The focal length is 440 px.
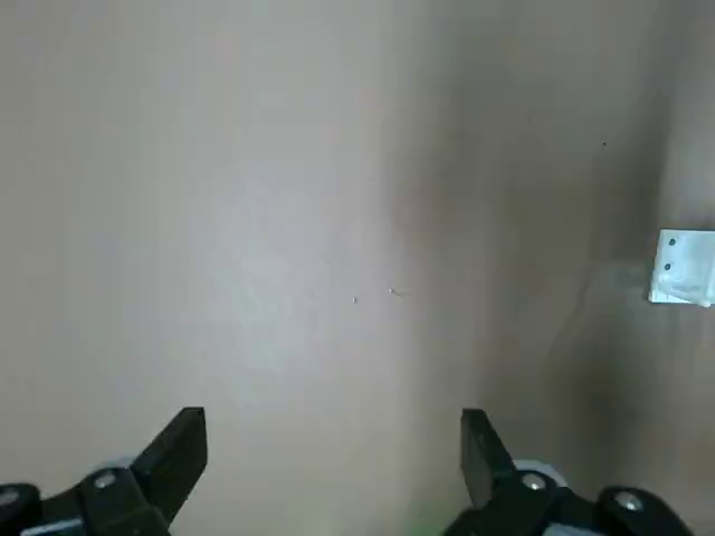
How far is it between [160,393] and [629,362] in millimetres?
678

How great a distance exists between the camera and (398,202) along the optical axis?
1.856 ft

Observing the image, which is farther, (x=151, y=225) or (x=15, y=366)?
(x=15, y=366)

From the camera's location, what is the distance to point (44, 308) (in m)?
0.592

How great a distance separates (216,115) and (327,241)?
211 millimetres

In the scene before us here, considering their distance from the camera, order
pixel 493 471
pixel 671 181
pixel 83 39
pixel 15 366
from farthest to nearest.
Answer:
pixel 15 366 → pixel 671 181 → pixel 83 39 → pixel 493 471

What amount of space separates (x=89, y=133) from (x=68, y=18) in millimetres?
131

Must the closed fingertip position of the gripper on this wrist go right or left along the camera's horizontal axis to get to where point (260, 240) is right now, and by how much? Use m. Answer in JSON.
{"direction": "left", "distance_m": 0.122}

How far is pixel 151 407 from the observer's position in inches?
24.69

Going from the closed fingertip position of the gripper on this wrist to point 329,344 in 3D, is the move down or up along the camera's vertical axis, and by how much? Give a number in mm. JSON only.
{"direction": "down", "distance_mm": 48}

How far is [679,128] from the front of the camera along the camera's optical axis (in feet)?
1.799

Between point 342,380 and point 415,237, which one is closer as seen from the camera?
point 415,237

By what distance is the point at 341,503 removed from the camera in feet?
2.187

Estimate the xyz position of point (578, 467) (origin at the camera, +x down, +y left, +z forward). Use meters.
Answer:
(0.295, -0.334, 0.656)

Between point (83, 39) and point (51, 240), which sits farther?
point (51, 240)

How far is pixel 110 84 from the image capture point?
1.737ft

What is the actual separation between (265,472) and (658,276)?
0.629 metres

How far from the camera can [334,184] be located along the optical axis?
1.836 feet

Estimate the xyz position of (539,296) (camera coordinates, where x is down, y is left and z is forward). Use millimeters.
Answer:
(31, -247, 596)

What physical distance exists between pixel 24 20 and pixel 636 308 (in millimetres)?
864

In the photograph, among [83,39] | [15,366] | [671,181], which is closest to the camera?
[83,39]

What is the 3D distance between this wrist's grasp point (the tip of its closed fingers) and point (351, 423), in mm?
509

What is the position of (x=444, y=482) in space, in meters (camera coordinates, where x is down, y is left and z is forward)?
(0.320, -0.130, 0.660)

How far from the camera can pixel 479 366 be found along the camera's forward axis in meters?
0.618

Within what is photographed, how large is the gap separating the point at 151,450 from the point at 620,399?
695mm

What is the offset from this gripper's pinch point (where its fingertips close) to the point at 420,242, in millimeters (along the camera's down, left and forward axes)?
(-92, -89, 422)

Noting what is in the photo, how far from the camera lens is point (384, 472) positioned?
65.5 centimetres
